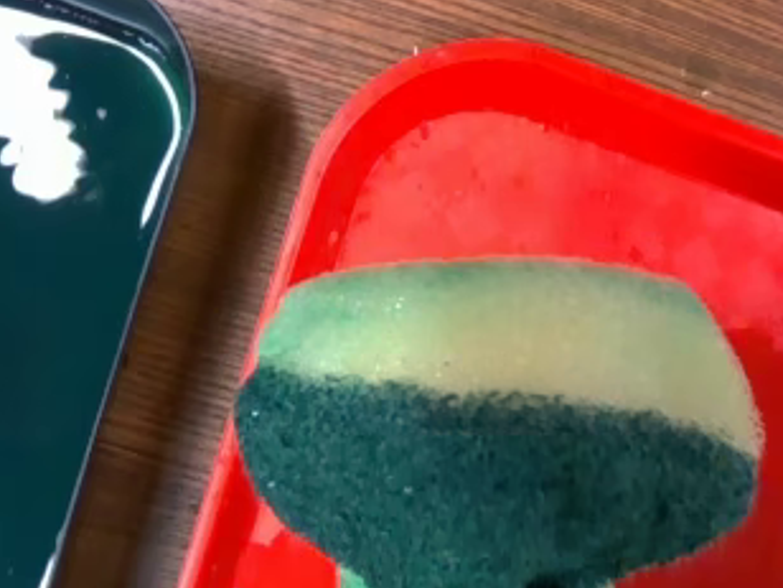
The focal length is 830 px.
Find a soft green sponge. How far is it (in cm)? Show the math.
Pixel: (499, 434)
Opposite edges: (255, 480), (720, 531)
Span in pixels = √((720 - 255)² + (531 - 480)²) = 468 px
True span ≈ 4.5 cm
Depth = focal length × true span / span in pixels = 830 × 4.5 / 468 = 8.0 cm
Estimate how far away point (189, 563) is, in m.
0.208
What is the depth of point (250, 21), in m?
0.203
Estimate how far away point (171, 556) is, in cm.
22.1
